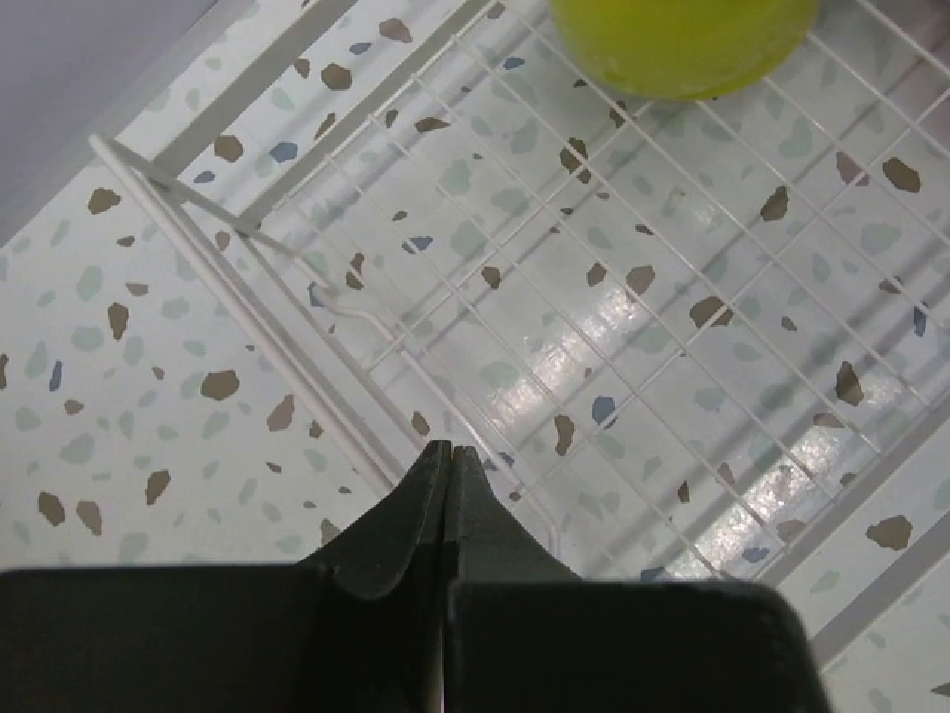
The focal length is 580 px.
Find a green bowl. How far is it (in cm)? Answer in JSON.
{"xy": [683, 36], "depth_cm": 20.8}
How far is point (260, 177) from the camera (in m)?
0.312
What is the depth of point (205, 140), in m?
0.207
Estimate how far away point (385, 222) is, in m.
0.302
